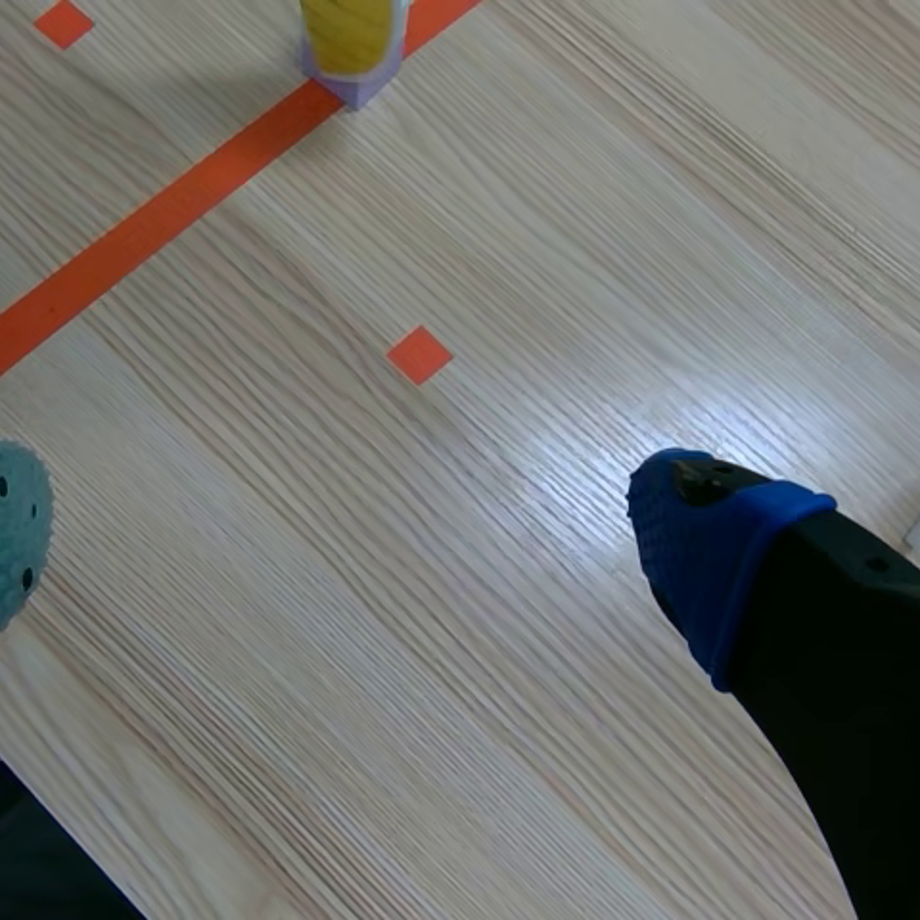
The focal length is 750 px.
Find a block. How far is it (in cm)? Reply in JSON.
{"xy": [353, 37], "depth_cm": 29.4}
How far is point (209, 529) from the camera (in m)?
0.282
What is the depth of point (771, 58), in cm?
37.3
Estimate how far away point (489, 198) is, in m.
0.334
